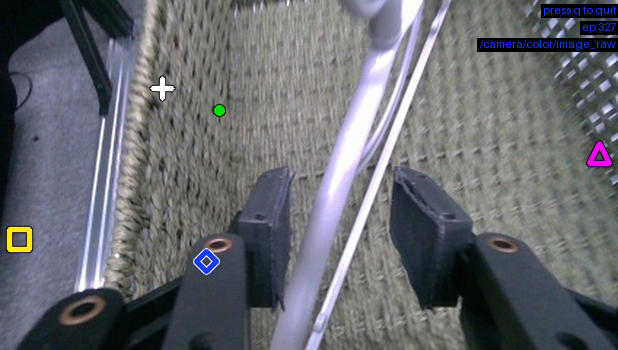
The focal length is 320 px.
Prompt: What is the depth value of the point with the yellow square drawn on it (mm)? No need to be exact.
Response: 877

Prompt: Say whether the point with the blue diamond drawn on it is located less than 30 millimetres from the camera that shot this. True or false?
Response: false

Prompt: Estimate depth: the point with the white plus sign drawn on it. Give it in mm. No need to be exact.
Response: 146

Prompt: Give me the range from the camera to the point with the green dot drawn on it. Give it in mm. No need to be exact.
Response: 223

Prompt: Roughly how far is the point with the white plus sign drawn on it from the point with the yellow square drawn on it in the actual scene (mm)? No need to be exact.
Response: 1064

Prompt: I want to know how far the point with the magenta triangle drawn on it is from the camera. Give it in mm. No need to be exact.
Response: 208

